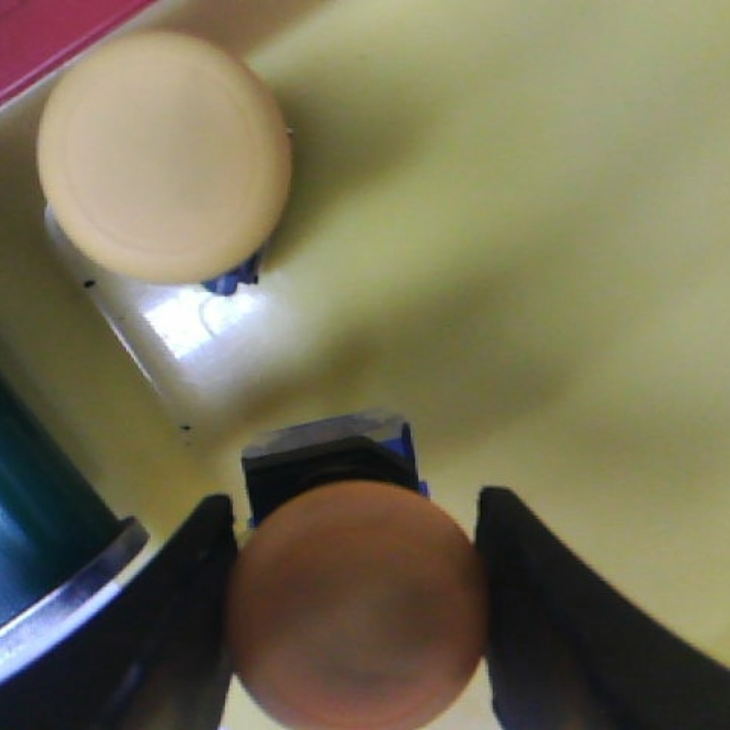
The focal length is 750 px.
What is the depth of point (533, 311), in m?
0.203
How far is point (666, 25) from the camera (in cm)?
19.8
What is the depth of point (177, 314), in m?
0.196
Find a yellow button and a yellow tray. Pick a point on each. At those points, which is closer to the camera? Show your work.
Yellow button: pixel (163, 158), depth ≈ 11.8 cm
Yellow tray: pixel (601, 274), depth ≈ 20.3 cm
Compare the depths: 11.8 < 20.3
Answer: yellow button
